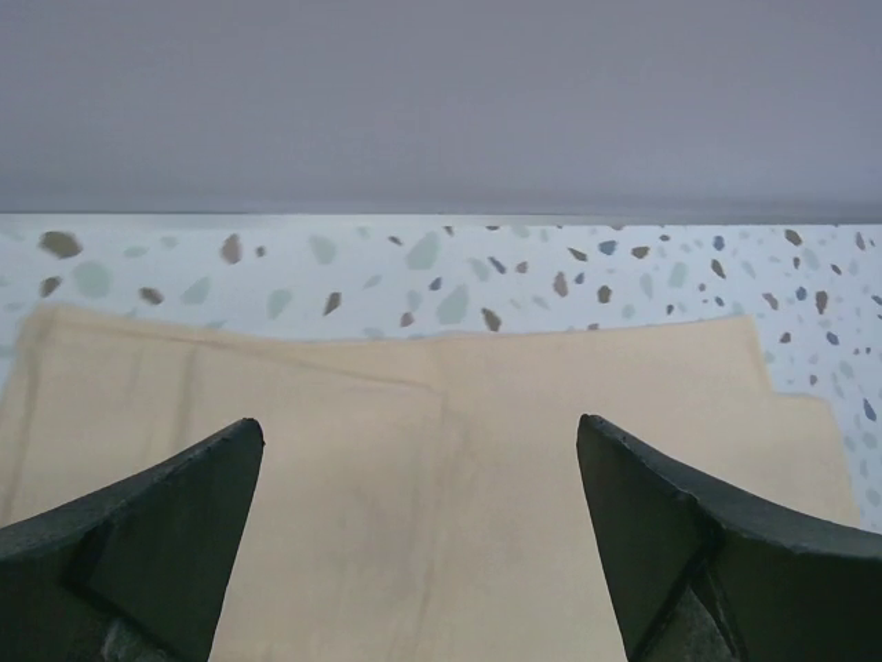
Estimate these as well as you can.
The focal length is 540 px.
Q: Is the cloth at (x=414, y=455) right of the gripper or left of it? Tell me briefly.
A: The cloth at (x=414, y=455) lies to the gripper's left.
Q: The cloth at (x=414, y=455) — how far ahead of the fingertips along the approach axis? Use centimetres. Tell me briefly.
A: Looking down the gripper's axis, the fingertips are behind the cloth at (x=414, y=455) by 9.4 centimetres.
